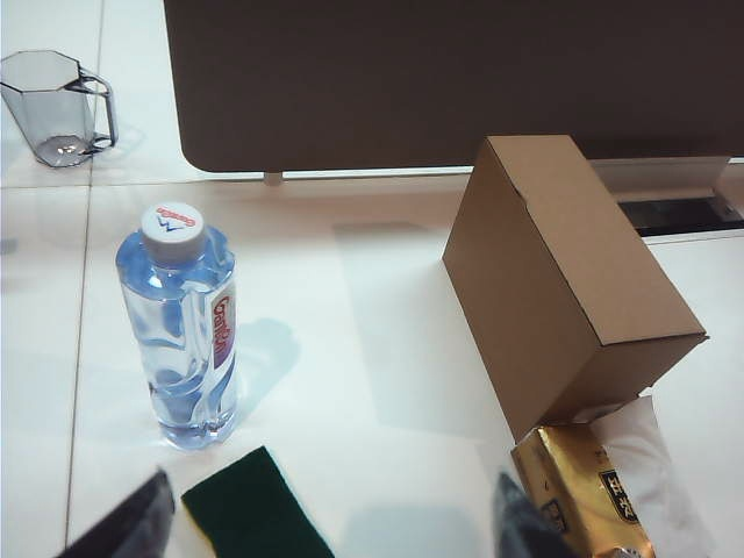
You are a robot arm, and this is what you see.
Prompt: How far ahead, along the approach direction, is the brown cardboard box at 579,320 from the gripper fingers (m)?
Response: about 0.256 m

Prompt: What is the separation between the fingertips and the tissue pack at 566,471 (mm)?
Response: about 379 mm

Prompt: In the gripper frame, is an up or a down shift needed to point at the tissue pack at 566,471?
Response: down

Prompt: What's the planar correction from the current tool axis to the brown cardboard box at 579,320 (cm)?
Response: 14.9 cm right, then 13.0 cm down

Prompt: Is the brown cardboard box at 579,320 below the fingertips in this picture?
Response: no

